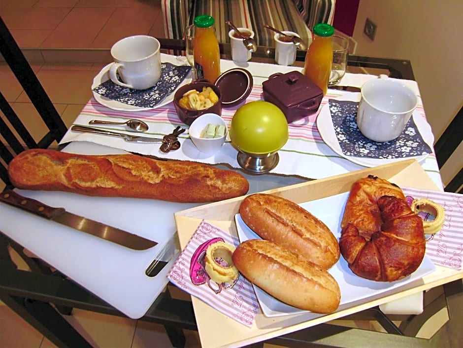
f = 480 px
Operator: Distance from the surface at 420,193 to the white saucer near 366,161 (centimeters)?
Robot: Roughly 13.2 centimeters.
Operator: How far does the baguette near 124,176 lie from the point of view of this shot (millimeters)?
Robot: Roughly 940 millimeters.
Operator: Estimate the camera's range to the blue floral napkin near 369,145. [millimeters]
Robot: Roughly 1003 millimeters.
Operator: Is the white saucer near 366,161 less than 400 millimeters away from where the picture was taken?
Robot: No.
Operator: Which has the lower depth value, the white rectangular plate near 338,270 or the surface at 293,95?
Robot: The white rectangular plate near 338,270.
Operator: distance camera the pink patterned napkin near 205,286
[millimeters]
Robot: Roughly 775 millimeters.
